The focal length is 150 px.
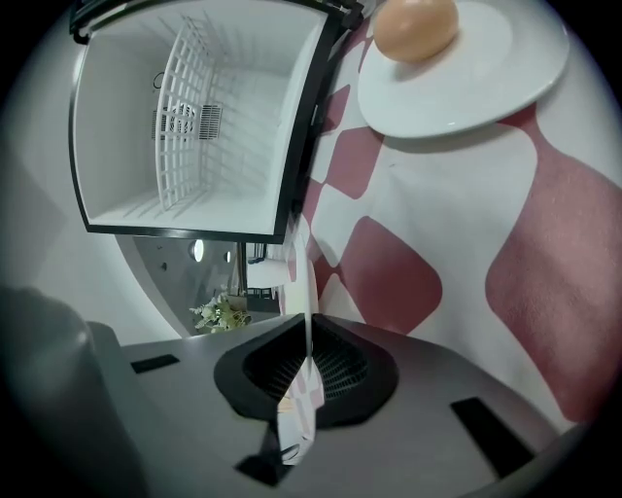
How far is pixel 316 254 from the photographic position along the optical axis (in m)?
0.196

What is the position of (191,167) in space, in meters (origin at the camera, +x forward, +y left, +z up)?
(0.300, 0.319, 0.205)

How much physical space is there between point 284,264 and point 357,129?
309 millimetres

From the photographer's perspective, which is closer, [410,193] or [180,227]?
[410,193]

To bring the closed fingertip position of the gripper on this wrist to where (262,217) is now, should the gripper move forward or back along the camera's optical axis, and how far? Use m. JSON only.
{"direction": "forward", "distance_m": 0.173}

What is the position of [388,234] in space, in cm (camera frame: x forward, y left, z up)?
(8.8, -4.9, 0.6)

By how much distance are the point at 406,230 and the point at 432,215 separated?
0.68 inches

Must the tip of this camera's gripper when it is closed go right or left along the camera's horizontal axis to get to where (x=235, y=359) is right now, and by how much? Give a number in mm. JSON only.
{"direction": "left", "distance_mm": 26}

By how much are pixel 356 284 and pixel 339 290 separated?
2.7 centimetres

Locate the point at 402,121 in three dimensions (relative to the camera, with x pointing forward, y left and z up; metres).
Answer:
(0.063, -0.053, 0.073)

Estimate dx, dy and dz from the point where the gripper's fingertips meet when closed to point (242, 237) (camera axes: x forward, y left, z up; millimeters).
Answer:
(137, 115, 66)

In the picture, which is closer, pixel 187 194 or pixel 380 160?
pixel 380 160

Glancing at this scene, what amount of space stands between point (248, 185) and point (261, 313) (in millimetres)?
375

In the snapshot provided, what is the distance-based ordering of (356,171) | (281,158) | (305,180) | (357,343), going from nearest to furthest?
(357,343) → (356,171) → (281,158) → (305,180)

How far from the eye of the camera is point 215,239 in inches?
9.03

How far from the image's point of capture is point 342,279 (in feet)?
0.438

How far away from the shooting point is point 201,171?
32.0 centimetres

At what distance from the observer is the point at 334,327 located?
0.086m

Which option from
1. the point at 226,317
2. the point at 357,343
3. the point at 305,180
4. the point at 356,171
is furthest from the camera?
the point at 226,317

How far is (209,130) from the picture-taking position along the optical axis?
27.1cm

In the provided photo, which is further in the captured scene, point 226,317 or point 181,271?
point 181,271

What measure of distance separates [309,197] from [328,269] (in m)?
0.129

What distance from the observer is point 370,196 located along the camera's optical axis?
0.104 meters

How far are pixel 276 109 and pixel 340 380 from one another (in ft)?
1.597

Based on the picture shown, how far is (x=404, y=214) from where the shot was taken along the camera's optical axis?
77 mm

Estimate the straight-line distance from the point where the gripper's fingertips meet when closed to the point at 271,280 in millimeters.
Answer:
248

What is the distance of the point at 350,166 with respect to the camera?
5.10 inches
